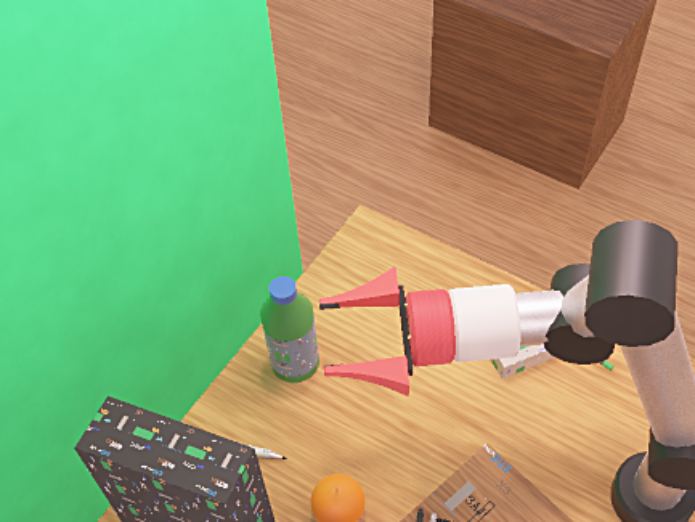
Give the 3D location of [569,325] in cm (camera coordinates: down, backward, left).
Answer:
(6.2, -86.4, -21.3)

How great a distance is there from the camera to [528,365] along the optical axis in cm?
112.2

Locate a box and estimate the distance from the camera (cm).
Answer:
(180, 484), 83.1 cm

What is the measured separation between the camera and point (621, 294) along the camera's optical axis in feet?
2.23

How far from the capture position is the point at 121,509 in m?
0.96

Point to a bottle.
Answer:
[289,331]

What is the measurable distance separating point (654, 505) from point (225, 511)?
46.5 cm

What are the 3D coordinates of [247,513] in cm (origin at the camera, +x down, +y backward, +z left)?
(24.6, -88.9, 9.7)

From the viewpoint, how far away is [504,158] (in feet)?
8.66

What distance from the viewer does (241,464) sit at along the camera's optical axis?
2.755ft

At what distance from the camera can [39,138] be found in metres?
0.90

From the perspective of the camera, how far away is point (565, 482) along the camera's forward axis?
1033 millimetres

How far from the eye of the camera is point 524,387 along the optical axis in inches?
43.76
